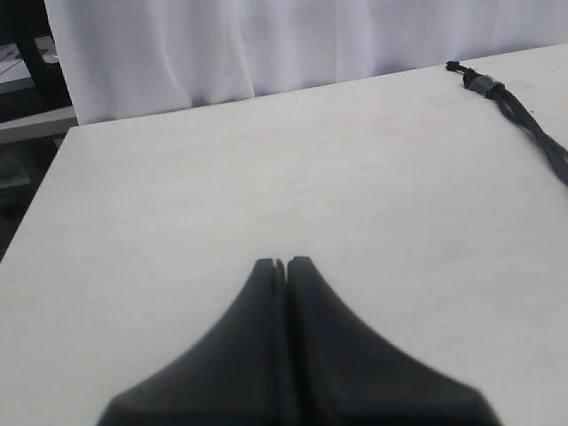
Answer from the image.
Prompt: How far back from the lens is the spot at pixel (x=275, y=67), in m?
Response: about 0.64 m

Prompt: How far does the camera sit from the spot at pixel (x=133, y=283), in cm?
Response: about 37 cm

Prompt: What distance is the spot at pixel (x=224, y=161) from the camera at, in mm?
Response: about 522 mm

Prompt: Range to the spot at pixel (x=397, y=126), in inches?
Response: about 21 in

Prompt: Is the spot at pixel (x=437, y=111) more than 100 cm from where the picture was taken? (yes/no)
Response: no

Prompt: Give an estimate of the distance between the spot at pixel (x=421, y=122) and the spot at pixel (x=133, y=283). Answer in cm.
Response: about 38 cm

